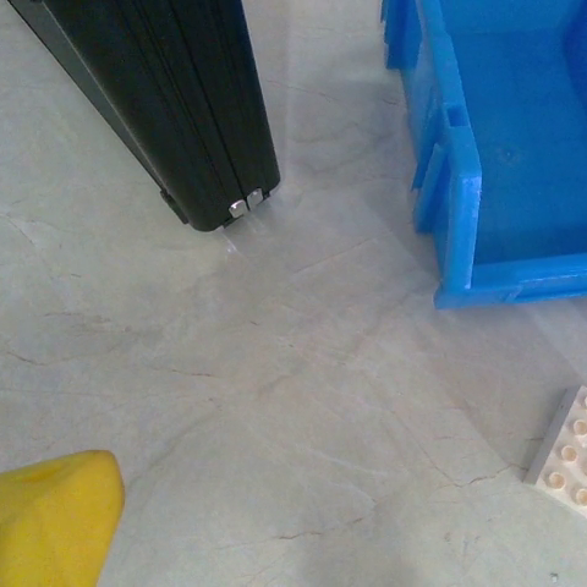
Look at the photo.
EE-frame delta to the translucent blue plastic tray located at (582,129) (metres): right 0.163; up 0.029; forward 0.295
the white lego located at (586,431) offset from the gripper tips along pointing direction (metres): 0.135
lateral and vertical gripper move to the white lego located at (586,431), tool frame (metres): right 0.126; down 0.110
